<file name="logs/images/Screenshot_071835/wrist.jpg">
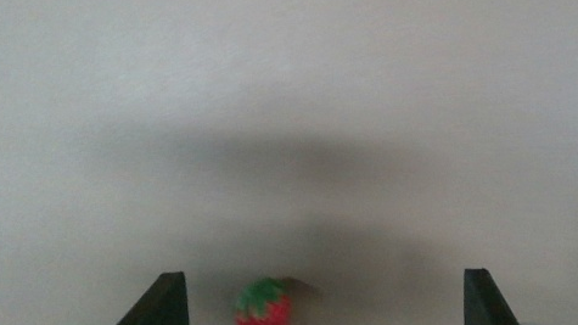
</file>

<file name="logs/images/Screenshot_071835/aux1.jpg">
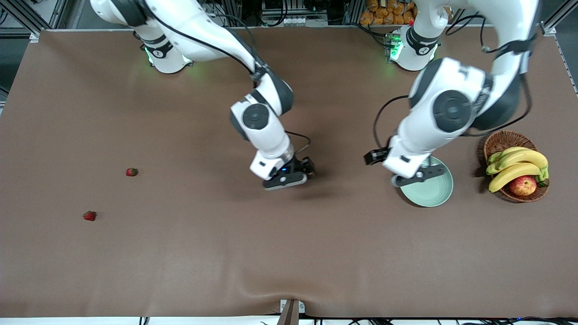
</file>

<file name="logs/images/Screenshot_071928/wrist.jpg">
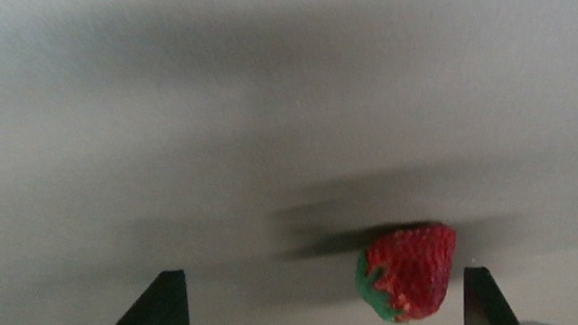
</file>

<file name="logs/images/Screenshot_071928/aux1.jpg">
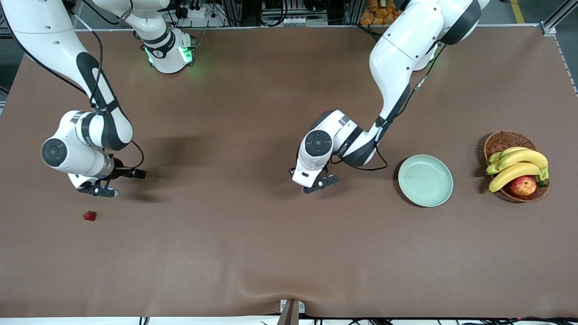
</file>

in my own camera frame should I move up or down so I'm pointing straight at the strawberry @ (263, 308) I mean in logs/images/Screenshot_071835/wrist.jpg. down
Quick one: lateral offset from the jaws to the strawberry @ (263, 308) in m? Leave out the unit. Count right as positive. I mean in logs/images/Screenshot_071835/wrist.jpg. -0.039
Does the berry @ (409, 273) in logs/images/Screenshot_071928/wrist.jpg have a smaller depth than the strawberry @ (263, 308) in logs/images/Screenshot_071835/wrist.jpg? yep
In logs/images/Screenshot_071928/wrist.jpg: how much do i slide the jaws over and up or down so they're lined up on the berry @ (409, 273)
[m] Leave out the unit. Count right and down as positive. (0.028, -0.005)
